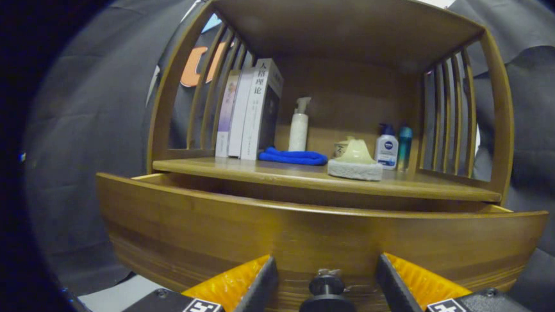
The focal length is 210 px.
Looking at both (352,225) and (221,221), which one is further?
(221,221)

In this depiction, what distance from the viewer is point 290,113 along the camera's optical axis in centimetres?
66.2

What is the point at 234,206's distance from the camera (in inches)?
5.59

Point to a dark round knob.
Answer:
[327,302]

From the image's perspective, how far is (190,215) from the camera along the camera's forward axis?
0.151 metres

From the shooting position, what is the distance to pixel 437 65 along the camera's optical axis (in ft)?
1.261

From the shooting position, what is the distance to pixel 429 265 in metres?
0.109

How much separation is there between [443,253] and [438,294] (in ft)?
0.243

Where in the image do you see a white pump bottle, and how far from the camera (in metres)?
[299, 126], 0.600 metres

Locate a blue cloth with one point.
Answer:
(292, 156)

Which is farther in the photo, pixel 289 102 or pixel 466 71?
pixel 289 102

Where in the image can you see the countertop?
(427, 185)

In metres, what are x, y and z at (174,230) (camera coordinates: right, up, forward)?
(-0.097, -0.070, 0.155)

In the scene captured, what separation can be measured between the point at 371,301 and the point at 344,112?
605 millimetres

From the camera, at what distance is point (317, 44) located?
49.0 centimetres

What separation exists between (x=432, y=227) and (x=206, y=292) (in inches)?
6.33

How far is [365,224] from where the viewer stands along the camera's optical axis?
0.122 meters

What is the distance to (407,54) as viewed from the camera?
422mm

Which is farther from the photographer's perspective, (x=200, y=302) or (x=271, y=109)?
(x=271, y=109)

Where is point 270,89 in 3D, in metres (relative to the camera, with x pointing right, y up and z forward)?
(-0.026, 0.188, 0.486)

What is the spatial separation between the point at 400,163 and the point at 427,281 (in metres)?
0.540
